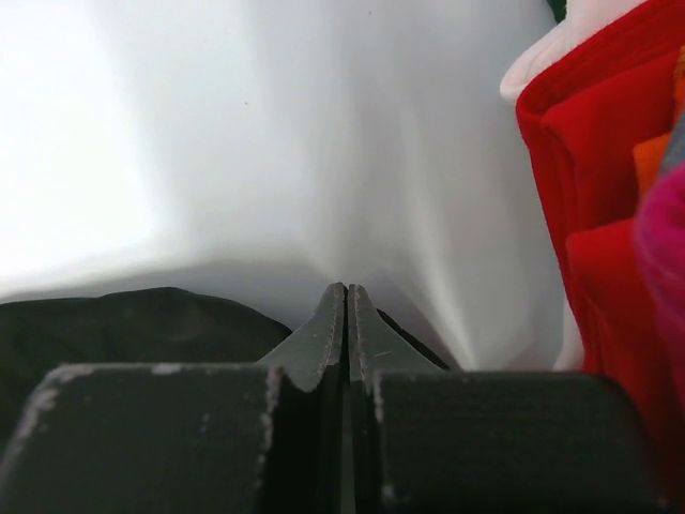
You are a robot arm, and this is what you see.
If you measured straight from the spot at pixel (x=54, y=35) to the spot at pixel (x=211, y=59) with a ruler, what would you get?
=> 0.088 m
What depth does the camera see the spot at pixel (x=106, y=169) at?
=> 0.216 m
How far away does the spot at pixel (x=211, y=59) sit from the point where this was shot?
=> 0.192 m
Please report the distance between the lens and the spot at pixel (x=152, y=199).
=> 0.214 m
